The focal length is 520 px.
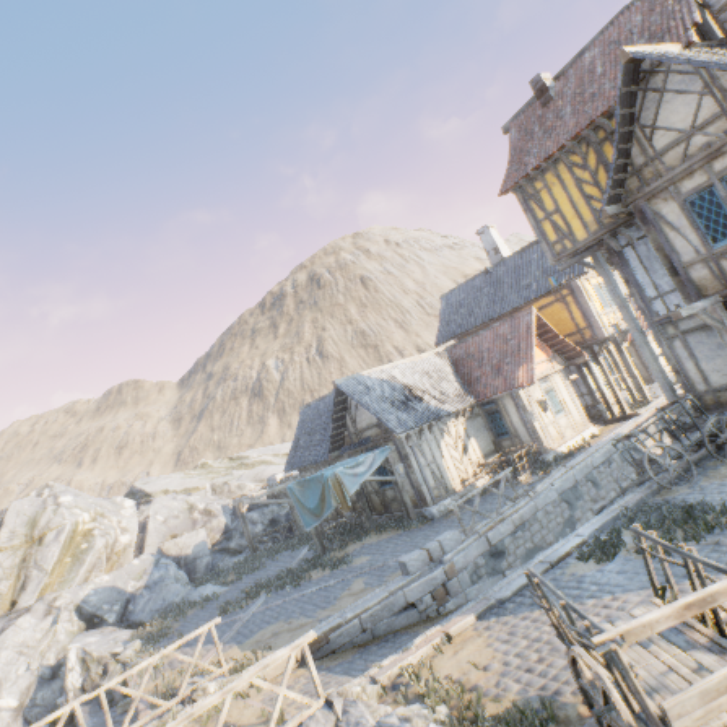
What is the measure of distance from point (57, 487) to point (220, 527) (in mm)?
9425

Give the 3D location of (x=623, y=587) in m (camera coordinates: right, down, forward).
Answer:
(4.58, 3.93, 10.24)

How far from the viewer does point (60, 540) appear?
25106mm

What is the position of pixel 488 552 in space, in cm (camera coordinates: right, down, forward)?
(361, 548, 1648)

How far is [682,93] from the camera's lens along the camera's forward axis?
39.1 ft

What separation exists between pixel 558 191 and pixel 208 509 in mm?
25783

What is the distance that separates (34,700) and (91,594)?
421 centimetres

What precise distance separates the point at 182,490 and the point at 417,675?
114 ft

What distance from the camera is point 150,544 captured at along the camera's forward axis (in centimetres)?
2795

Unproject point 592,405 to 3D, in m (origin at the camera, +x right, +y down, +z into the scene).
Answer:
(11.27, 1.93, 27.45)

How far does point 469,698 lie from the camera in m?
8.59

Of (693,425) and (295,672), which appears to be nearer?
(295,672)

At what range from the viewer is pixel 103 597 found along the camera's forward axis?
23139 mm

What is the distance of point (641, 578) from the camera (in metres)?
10.4

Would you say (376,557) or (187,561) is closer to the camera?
(376,557)

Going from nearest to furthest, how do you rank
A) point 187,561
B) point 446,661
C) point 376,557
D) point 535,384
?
point 446,661 < point 376,557 < point 535,384 < point 187,561

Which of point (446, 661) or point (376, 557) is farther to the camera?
point (376, 557)

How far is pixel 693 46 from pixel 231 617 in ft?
69.8

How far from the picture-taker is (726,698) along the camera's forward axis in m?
5.52

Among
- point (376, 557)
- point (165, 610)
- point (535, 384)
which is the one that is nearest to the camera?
point (376, 557)

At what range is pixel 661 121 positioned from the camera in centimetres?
1251

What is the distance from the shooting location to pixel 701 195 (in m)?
12.4

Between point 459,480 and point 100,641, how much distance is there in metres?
14.8
